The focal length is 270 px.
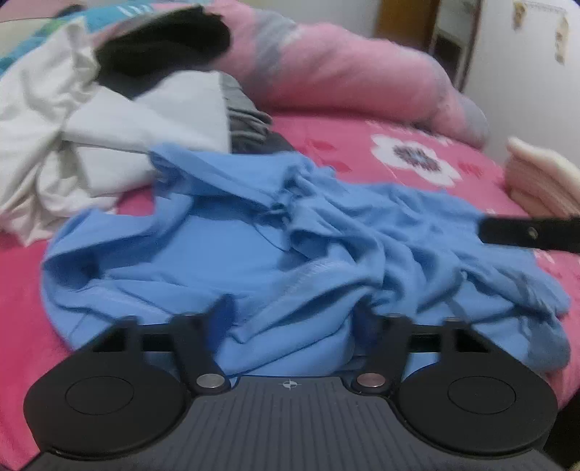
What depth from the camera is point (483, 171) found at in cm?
63.8

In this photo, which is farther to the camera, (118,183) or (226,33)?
(226,33)

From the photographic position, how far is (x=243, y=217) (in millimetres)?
218

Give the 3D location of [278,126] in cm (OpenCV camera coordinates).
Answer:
(-2.7, -23.6, 53.4)

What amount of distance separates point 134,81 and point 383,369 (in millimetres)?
409

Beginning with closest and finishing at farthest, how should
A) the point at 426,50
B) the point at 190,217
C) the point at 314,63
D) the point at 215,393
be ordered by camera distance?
the point at 215,393
the point at 190,217
the point at 314,63
the point at 426,50

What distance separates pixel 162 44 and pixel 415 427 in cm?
50.1

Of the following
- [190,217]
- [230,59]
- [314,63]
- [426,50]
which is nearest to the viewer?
[190,217]

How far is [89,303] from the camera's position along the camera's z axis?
120mm

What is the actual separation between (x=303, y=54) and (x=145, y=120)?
41.9 cm

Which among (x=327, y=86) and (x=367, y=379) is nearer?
(x=367, y=379)

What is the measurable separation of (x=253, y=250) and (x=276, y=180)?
0.07 meters

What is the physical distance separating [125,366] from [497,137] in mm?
2140

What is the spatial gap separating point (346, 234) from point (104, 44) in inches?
19.71

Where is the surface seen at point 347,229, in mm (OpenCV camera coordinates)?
(40, -7, 191)

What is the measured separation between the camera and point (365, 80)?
1.953 ft

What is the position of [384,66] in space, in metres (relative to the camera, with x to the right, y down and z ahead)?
(0.249, -0.463, 0.594)

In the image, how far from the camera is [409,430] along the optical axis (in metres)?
0.04

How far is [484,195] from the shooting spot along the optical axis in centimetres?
47.5

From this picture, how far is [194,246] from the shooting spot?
19.0 centimetres

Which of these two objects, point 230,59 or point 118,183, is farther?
point 230,59

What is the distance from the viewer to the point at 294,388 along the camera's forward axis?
0.202 ft

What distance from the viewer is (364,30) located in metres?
1.90
